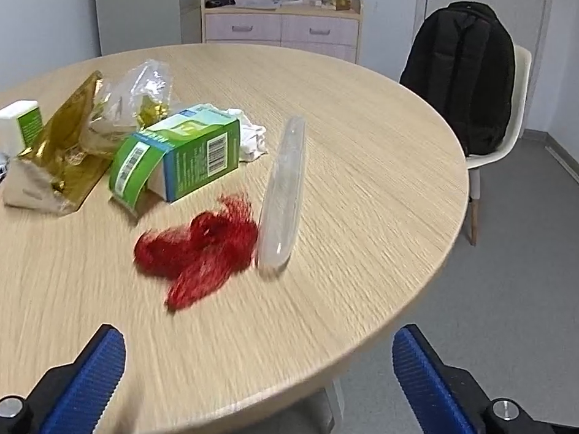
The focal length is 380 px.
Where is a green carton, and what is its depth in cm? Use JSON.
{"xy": [189, 148], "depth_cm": 26.5}
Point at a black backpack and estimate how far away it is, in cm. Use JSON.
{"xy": [462, 57], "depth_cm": 87.1}
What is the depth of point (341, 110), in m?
0.430
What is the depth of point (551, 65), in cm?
190.9
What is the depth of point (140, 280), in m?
0.218
